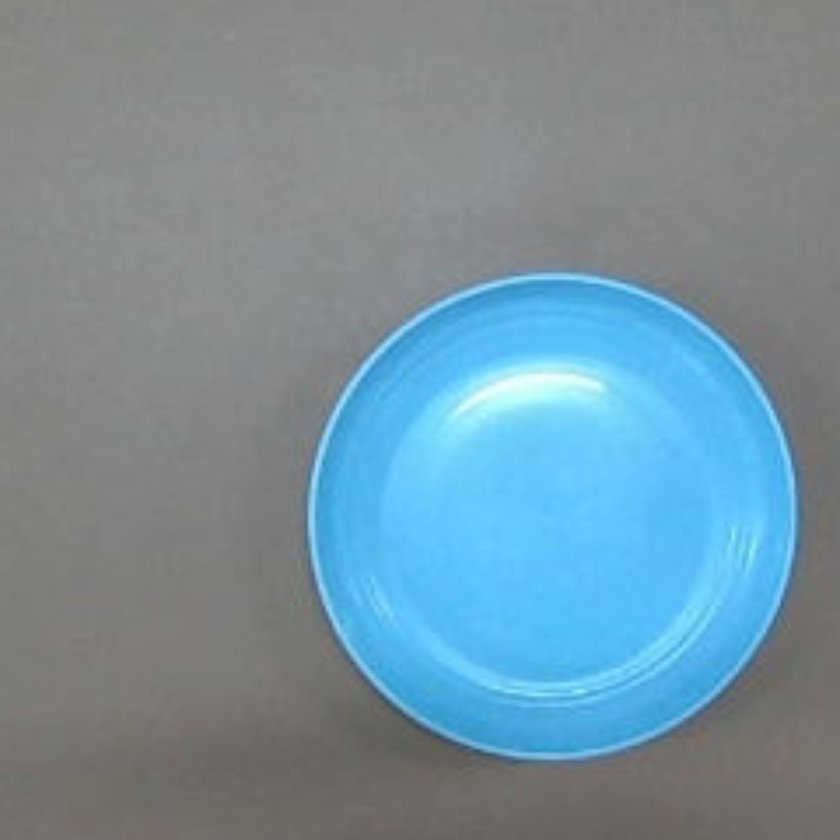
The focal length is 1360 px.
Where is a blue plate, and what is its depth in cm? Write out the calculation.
Position in the image: (554, 498)
Edge pixels: (309, 516), (796, 516)
Size in pixels = 796 - 309 = 487 px
Real size: about 19.7 cm
Depth = focal length * real size / size in pixels = 1360 * 19.7 / 487 = 55.0 cm
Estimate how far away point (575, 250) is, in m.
0.561
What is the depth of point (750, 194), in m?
0.560
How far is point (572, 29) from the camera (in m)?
0.551
